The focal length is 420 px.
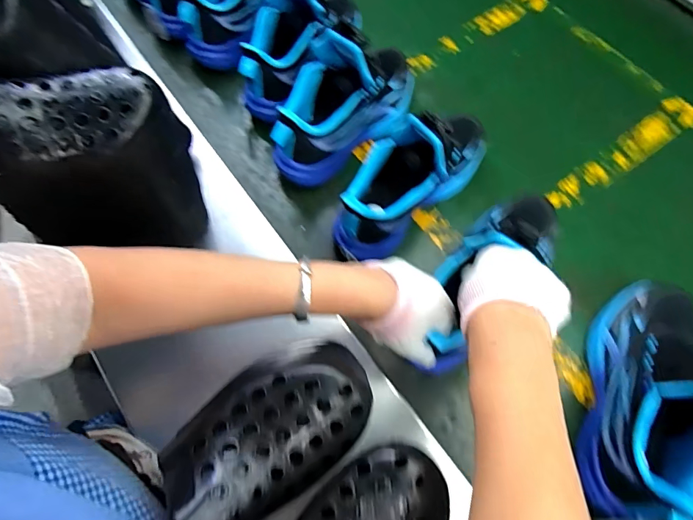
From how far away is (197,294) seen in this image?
1.008ft

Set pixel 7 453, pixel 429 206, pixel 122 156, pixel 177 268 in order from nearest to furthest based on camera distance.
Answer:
pixel 7 453, pixel 177 268, pixel 122 156, pixel 429 206

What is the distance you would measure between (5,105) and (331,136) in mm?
311

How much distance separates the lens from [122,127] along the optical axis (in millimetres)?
335

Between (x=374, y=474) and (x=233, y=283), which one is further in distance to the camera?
(x=233, y=283)

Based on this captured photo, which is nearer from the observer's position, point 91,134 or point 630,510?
point 91,134

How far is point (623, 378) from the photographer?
419mm

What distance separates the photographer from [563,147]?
72.4cm

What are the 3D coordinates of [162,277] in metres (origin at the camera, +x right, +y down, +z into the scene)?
(-0.131, 0.013, 0.301)

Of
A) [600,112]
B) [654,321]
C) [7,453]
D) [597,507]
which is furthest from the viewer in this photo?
[600,112]

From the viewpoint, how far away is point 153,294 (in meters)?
0.299

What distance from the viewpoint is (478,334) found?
292mm

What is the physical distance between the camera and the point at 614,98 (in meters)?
0.682

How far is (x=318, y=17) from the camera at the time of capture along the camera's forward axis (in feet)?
1.777

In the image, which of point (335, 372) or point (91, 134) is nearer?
point (335, 372)

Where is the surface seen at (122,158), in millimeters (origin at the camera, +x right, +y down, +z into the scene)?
(-185, -84, 349)

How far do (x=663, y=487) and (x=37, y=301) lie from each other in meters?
0.474

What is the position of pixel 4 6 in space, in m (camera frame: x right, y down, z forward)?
(-0.253, -0.188, 0.313)

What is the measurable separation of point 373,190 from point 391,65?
21.9cm

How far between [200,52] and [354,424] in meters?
0.582

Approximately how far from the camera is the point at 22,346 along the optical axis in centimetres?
24.4

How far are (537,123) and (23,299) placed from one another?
737 mm

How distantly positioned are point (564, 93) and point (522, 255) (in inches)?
19.04
